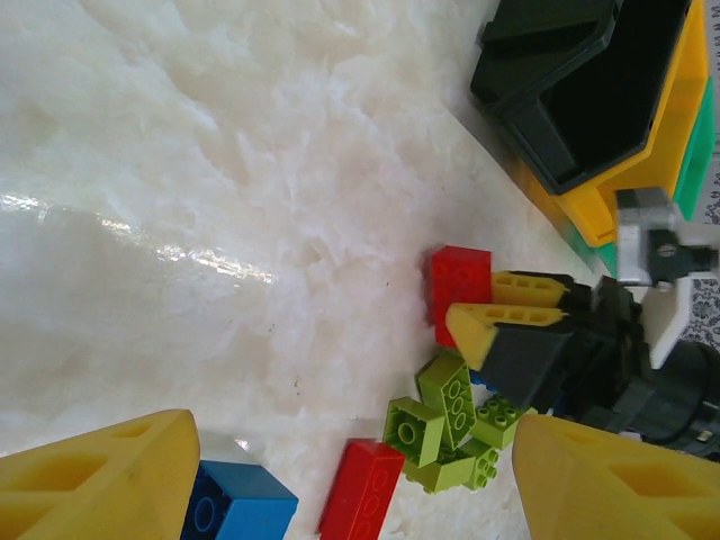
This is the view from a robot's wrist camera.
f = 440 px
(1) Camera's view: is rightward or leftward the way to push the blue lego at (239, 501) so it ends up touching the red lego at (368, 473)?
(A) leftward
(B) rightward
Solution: (B)
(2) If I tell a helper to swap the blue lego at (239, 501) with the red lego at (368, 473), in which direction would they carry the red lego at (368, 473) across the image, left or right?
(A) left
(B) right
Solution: (A)
